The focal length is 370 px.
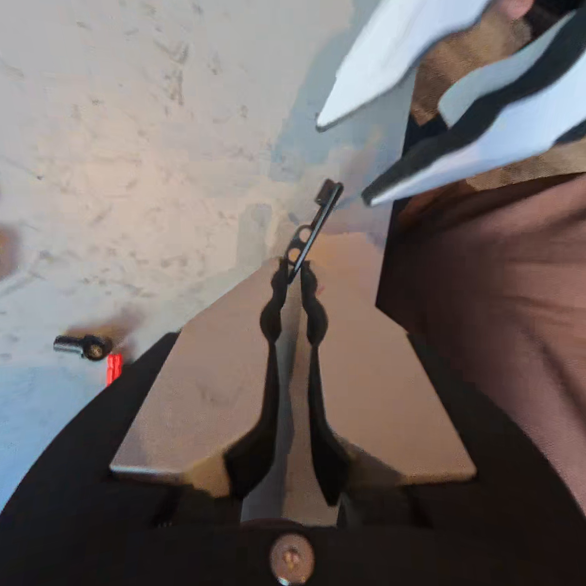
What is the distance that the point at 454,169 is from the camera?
12.9cm

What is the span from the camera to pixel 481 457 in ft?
0.216

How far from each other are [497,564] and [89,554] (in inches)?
2.22

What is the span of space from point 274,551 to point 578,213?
25.1 cm

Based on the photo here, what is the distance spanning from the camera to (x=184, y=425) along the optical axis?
72 millimetres

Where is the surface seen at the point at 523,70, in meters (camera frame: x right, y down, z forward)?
(0.083, -0.080, 0.134)

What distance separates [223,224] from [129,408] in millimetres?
84

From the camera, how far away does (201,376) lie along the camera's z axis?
0.083m

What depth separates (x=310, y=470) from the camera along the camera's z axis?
0.536 ft

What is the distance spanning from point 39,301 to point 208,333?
0.192ft

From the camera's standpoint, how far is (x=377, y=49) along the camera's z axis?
109 millimetres

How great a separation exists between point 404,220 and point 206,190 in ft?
0.694

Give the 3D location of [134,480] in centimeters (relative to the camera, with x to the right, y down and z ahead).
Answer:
(-2.7, 3.2, 6.3)

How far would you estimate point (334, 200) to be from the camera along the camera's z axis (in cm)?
13.1

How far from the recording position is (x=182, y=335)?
0.310 ft

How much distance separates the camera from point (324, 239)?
6.55 inches

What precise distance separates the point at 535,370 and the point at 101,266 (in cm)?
20.8

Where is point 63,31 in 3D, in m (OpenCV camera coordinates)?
(-0.070, -0.080, 0.116)
